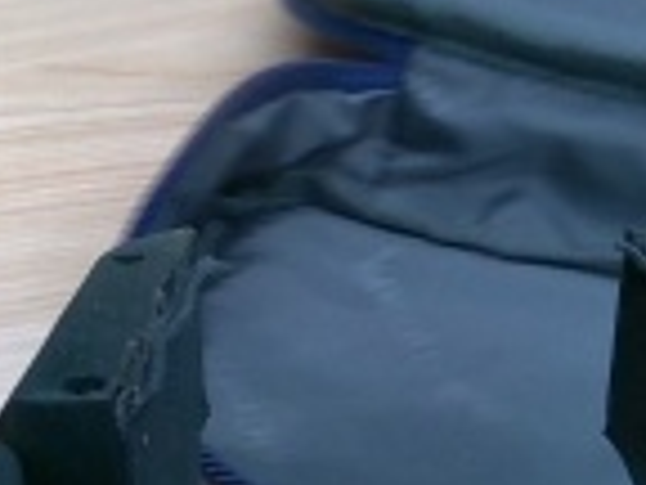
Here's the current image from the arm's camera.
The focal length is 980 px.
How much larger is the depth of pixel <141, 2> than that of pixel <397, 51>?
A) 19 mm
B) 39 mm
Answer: B
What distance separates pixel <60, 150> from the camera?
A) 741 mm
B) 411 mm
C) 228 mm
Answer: C
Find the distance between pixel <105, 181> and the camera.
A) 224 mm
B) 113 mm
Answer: A
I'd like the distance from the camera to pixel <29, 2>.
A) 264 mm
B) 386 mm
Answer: A
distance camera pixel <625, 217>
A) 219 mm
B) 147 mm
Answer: A
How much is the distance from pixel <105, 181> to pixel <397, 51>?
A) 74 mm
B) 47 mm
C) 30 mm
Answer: A
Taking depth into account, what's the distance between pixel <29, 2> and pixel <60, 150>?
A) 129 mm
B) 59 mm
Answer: B
